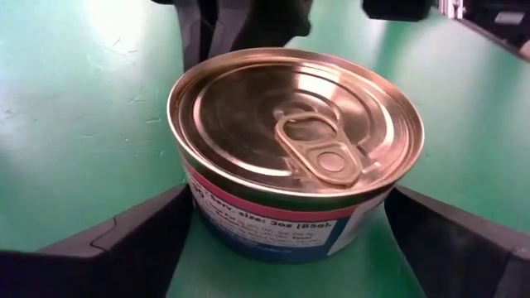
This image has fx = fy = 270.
<question>vector from the fingertips to the gold pull-tab lid, camera axes (x forward, y left, z up), in cm?</question>
<answer>[-2.8, -0.9, 1.8]</answer>
